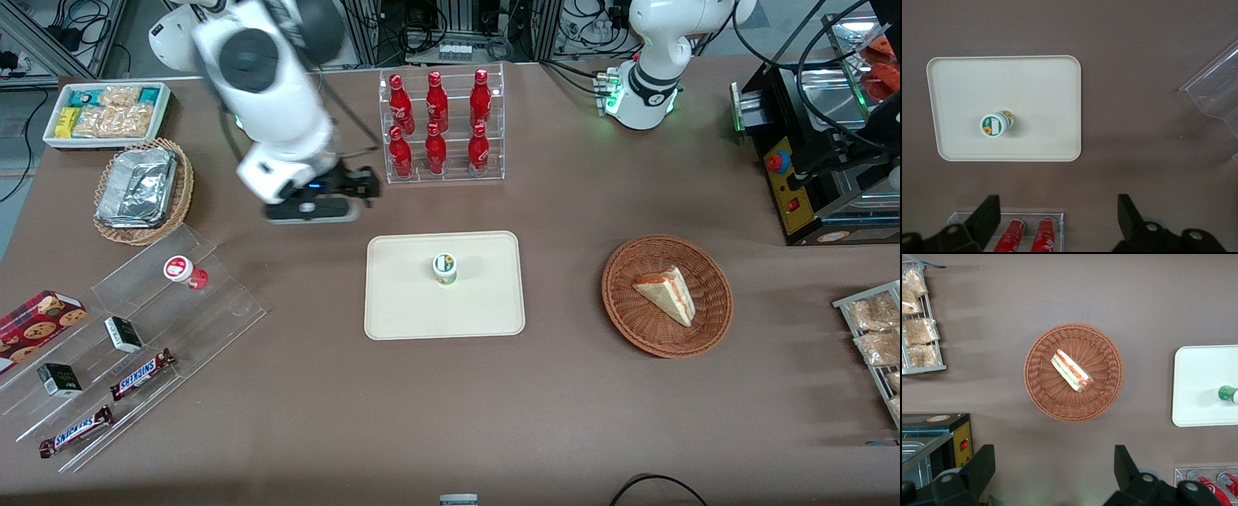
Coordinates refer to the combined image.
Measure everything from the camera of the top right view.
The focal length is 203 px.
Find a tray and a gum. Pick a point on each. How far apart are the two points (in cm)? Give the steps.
Tray: at (1049, 84), depth: about 50.5 cm
Gum: at (995, 124), depth: about 44.2 cm
Offset across the image: about 14.9 cm
Depth offset = 50.5 - 44.2 = 6.3 cm
Straight-line distance = sqrt(offset across the image^2 + depth offset^2) = sqrt(14.9^2 + 6.3^2) = 16.2 cm
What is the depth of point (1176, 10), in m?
0.469
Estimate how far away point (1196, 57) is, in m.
0.488
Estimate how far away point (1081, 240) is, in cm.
59.2
